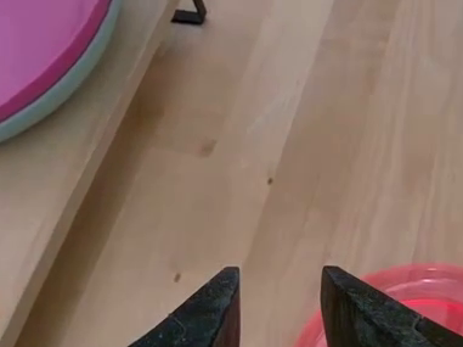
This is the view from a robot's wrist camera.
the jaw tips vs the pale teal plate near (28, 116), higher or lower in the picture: lower
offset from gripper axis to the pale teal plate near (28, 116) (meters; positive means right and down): -0.126, -0.036
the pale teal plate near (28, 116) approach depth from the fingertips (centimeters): 11.7
